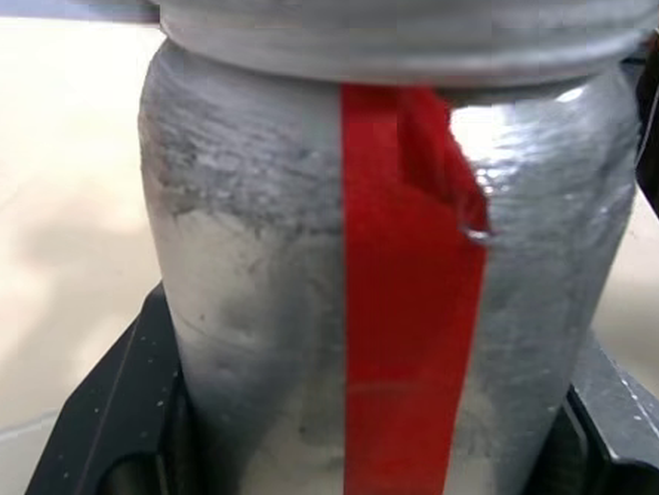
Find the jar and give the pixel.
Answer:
[317, 332]

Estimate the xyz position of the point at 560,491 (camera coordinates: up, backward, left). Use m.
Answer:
(-0.026, -0.063, -0.025)

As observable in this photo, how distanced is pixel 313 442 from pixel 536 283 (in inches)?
1.03

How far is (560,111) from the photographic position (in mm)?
55

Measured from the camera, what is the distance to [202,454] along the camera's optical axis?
68 mm

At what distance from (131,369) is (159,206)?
0.02 metres

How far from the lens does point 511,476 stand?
0.208 ft

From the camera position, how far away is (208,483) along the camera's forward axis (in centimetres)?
7.0

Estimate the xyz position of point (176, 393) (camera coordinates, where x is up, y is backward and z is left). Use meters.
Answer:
(-0.016, -0.064, 0.017)

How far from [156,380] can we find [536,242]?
43 mm

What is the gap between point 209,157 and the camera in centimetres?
5.4

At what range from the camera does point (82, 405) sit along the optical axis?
63mm

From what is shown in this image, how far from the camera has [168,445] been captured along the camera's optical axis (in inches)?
2.34

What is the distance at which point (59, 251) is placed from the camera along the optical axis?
311mm
